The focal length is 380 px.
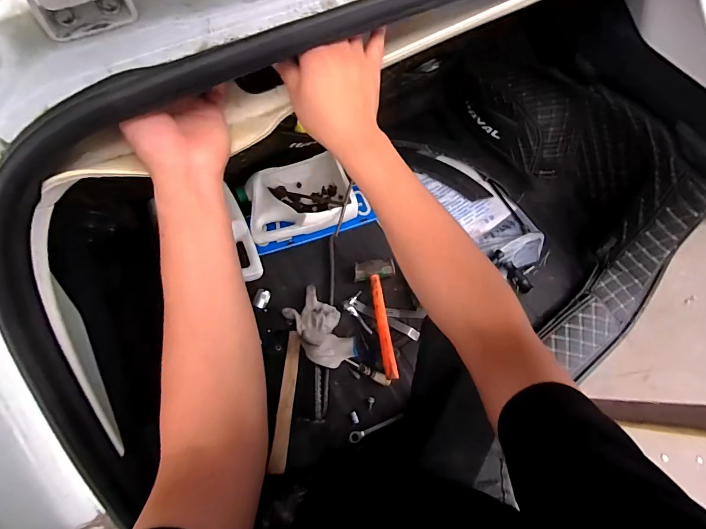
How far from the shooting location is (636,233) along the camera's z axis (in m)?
0.886

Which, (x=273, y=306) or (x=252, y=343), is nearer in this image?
(x=252, y=343)

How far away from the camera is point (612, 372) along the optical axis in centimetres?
190.8

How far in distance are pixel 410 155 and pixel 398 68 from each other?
0.291 meters

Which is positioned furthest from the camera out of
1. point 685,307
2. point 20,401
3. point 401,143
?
point 685,307

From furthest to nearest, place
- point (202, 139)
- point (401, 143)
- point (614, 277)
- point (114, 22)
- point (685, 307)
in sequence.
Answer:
point (685, 307) → point (401, 143) → point (614, 277) → point (202, 139) → point (114, 22)

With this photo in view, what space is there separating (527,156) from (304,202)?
26.22 inches

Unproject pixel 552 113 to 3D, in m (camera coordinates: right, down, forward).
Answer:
(0.539, -0.407, 0.995)

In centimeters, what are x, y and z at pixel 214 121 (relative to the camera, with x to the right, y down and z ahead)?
(-12.9, -13.4, 36.4)

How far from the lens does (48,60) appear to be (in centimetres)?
28.6

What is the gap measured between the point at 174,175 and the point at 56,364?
8.14 inches

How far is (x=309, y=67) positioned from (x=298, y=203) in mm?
795

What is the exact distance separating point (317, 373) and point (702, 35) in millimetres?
978

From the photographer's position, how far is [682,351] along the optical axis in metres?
1.809

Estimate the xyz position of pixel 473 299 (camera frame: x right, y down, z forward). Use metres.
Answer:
(0.112, 0.033, 0.346)

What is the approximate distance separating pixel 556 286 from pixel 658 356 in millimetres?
1313

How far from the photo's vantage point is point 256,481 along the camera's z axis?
1.089ft

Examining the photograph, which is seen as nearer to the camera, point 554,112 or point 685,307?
point 554,112

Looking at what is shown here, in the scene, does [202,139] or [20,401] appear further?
[20,401]

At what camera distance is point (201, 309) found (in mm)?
327

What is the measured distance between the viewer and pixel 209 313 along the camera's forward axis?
0.328 metres

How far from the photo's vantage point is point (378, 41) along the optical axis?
0.371m

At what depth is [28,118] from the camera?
0.977 ft
